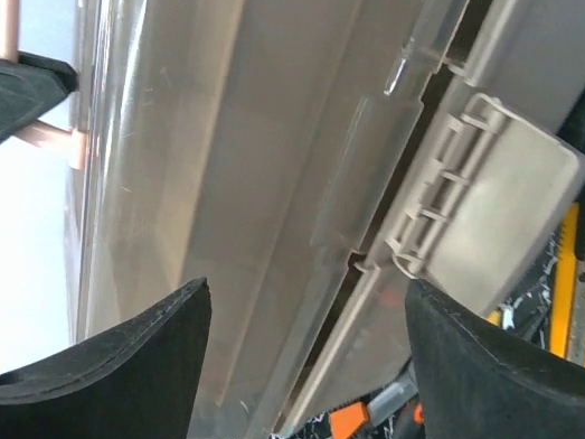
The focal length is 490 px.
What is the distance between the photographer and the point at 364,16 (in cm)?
18.3

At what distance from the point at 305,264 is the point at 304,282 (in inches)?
0.43

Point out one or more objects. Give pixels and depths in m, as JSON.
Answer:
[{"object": "side latch", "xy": [487, 203], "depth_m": 0.195}]

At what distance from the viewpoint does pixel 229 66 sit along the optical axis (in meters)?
0.18

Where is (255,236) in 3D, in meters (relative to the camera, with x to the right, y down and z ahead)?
(-0.017, 0.008, 0.223)

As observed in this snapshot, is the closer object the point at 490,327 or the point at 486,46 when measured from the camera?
the point at 490,327

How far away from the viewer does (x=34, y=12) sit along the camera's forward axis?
625 millimetres

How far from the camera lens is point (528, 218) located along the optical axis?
0.18 m

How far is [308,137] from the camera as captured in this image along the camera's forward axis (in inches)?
8.05

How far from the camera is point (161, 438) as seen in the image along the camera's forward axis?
0.10 m

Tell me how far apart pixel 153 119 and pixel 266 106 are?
0.147 feet

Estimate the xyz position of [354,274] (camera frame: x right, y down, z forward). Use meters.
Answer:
(0.032, 0.028, 0.246)

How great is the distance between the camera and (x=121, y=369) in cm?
8.1

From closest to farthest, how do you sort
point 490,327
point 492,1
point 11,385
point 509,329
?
point 11,385 < point 490,327 < point 492,1 < point 509,329

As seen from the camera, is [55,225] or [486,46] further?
[55,225]

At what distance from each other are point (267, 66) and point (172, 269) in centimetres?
10.1

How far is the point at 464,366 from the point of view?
90 mm

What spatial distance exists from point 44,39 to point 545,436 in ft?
2.39
